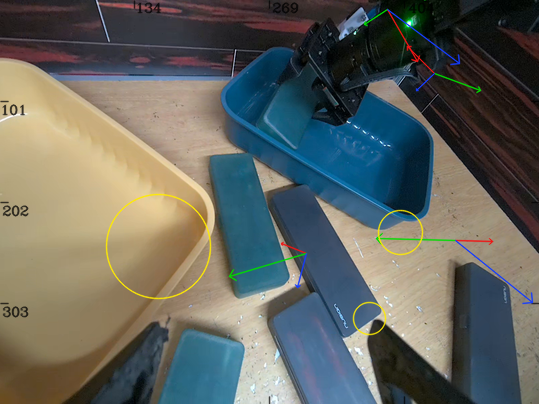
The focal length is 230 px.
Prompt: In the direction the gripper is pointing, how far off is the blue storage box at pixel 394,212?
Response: ~201 mm.

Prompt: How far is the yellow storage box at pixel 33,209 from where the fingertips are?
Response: ~314 mm.

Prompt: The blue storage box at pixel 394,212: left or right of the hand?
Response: Right.

